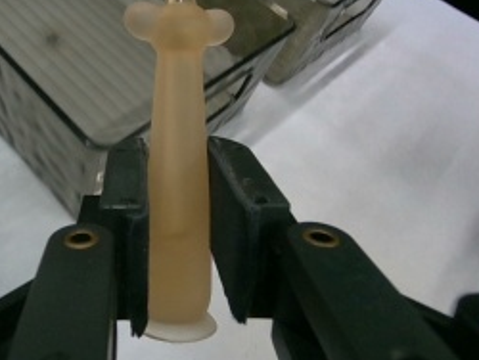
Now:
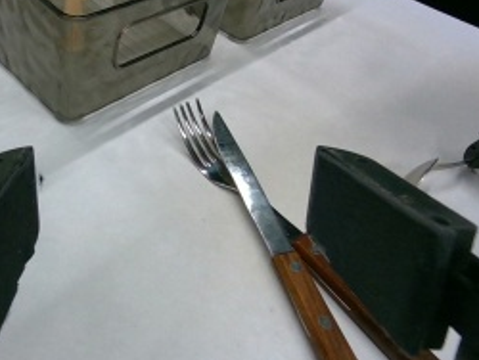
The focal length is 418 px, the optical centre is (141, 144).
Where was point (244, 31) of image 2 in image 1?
[281, 76]
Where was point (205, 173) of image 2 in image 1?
hidden
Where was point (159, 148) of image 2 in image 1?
hidden
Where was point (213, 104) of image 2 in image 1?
hidden
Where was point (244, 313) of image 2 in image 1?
out of view
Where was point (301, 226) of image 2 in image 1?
hidden
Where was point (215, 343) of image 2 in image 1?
out of view
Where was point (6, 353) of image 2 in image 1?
out of view
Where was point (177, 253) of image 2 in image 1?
out of view
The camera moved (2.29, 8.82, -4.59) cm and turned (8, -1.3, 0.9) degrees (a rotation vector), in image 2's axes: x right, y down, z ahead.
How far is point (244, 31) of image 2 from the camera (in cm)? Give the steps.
Match in image 1: (281, 76)
Lens distortion: small
With the camera's turn undone = (281, 76) rotated by (-8, 1.3, -0.9) degrees = (289, 132)
Shift in y = 132 - 31 = 101 px
Pixels from centre = 132 - 144 = -12 px
Depth = (focal length · move down - pixels from centre · move ahead) / shift = (418 · 8.82 - (-12) · (-4.59)) / 101 = (3686.76 - 55.08) / 101 = 3631.68 / 101 = 36.0 cm
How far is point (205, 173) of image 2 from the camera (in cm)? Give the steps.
Match in image 1: hidden, so can't triangulate
Estimated depth ≈ 25.3 cm
